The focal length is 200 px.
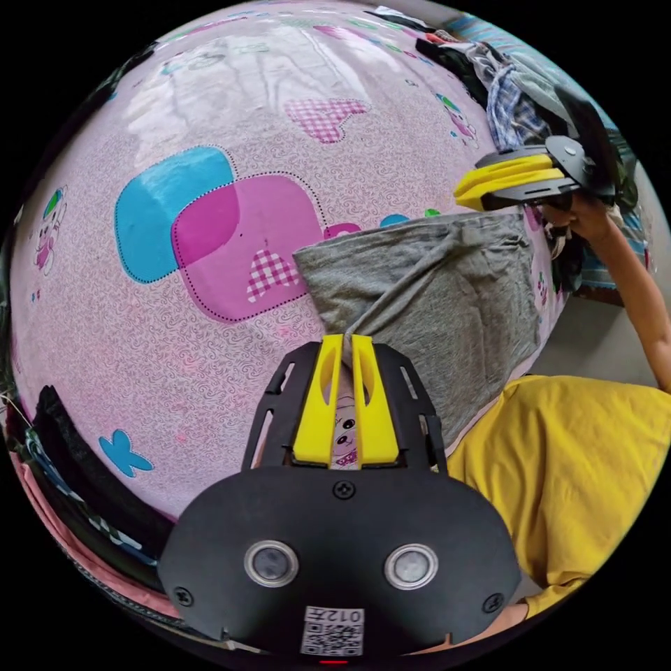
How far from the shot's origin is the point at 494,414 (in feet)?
1.458

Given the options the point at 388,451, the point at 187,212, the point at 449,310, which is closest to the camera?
the point at 388,451

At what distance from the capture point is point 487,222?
0.283 meters

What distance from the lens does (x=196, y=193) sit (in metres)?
0.153

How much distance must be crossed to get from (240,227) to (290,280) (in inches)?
3.38

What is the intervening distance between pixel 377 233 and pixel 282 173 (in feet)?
0.466

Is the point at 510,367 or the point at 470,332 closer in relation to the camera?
the point at 470,332

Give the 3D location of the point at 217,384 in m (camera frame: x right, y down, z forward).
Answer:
(-0.150, 0.054, 0.215)

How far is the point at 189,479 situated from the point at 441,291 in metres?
0.517

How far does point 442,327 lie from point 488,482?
41.9 centimetres

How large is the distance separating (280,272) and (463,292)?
293 millimetres

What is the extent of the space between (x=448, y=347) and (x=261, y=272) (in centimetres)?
29.4

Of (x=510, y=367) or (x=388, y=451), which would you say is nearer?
(x=388, y=451)

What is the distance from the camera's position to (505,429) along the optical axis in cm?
37.2

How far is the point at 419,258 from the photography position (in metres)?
0.248

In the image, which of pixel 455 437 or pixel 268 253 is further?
pixel 455 437

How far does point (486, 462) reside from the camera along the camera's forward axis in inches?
14.01

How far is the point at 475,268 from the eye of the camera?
29.4cm

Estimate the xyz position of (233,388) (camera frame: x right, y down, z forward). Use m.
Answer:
(-0.132, 0.060, 0.224)

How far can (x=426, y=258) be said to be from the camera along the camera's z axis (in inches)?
9.53

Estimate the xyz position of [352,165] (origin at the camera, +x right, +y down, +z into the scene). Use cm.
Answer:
(1.9, -23.4, 19.9)

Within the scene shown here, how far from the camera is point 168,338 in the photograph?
0.183 meters

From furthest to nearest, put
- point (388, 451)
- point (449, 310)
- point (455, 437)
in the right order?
1. point (455, 437)
2. point (449, 310)
3. point (388, 451)
